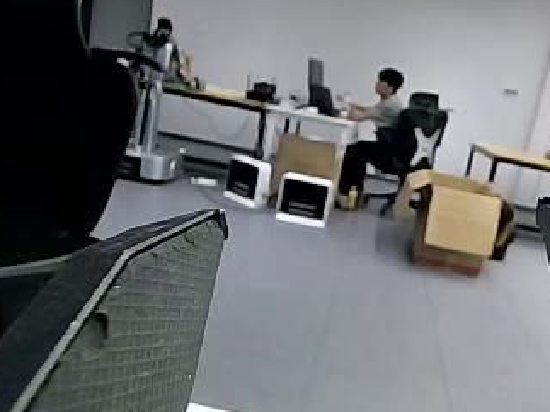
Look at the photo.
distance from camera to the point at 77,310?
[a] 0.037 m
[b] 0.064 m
b

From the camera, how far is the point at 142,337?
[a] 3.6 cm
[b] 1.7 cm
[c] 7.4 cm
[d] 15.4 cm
c

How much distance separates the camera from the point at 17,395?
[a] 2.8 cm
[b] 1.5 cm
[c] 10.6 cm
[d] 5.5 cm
d

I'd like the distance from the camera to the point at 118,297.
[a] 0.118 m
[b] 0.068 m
b

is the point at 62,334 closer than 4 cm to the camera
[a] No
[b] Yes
a

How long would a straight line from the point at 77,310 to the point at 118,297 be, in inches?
0.2 in.

